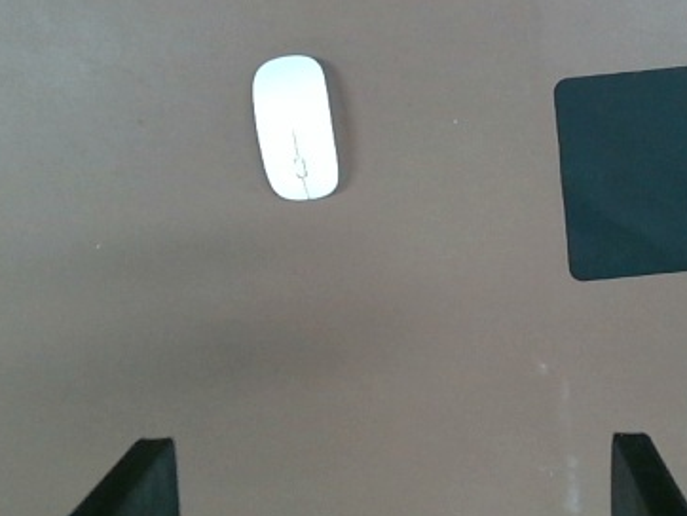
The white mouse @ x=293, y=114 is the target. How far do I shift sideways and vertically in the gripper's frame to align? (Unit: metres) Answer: Left by 0.110 m and up by 0.070 m.
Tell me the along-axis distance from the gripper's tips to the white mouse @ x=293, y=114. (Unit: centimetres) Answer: 42.4 cm.
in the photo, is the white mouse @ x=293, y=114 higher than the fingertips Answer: Yes.
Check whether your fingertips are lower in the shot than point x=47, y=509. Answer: No.
